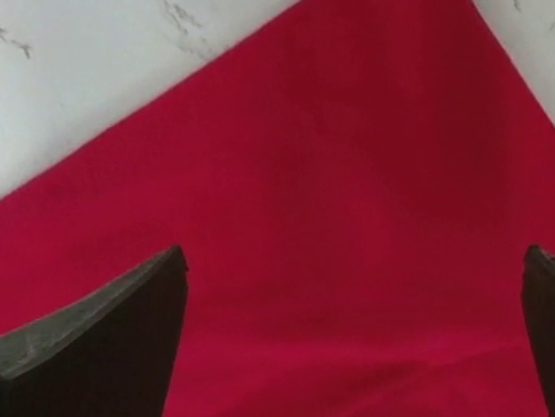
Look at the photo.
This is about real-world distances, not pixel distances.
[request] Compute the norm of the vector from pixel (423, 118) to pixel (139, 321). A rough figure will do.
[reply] 11 cm
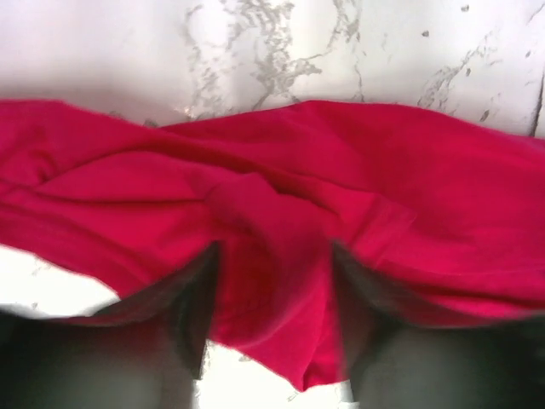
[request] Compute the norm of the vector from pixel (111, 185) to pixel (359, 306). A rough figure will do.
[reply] 13 cm
